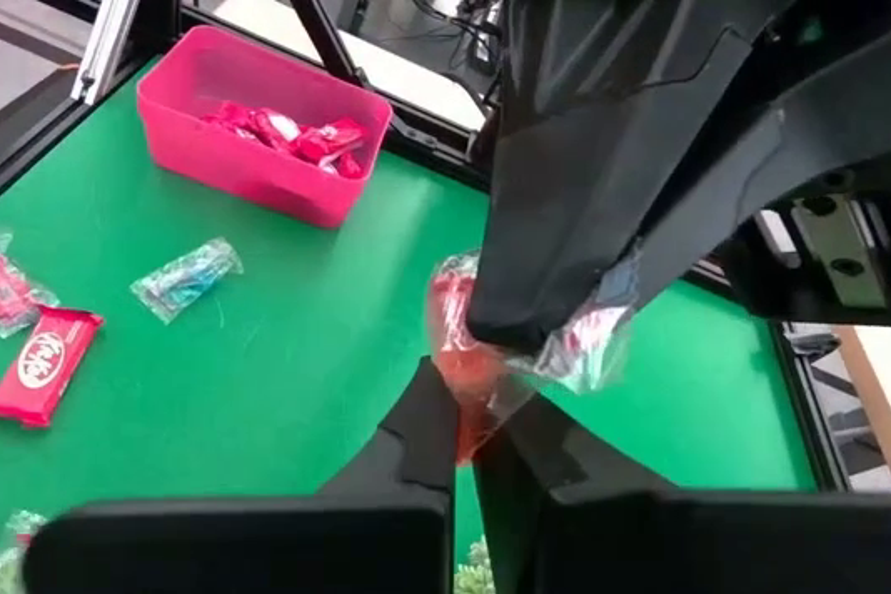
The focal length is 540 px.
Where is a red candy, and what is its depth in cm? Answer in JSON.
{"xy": [34, 382], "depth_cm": 30.7}
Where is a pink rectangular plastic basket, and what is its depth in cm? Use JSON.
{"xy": [216, 69], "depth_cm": 51.0}
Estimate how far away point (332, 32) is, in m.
0.51
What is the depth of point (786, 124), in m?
0.08
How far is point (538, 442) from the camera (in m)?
0.07
